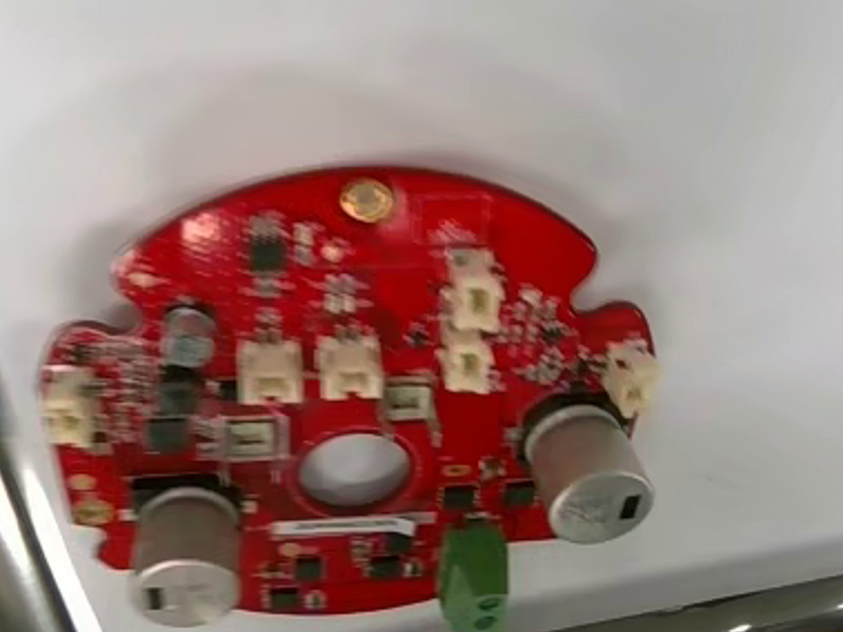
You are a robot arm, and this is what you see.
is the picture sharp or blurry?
a bit blurry
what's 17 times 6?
17 times 6 is 102.
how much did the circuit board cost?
i can't tell the price of the board from a photo.
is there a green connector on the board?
yes, there's a green one along its bottom edge.
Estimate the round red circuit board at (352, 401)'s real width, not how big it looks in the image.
91 mm
